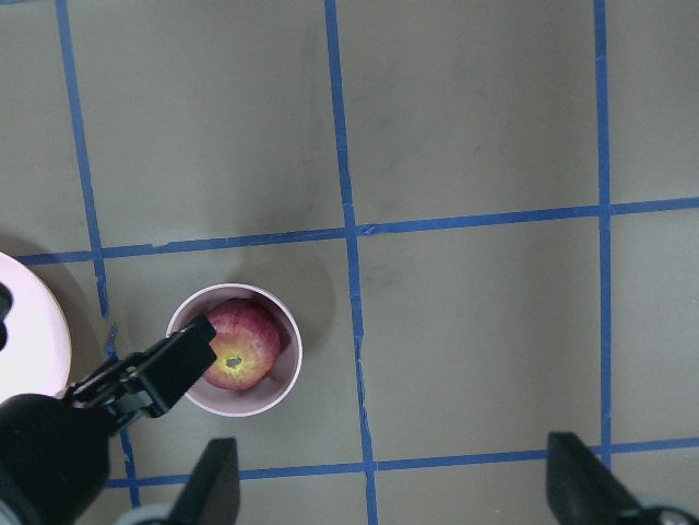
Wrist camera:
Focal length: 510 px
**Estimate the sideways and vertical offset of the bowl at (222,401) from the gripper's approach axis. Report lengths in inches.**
left: 5.2; down: 3.8

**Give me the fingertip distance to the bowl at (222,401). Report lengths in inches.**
13.0

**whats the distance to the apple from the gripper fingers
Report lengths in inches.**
11.2

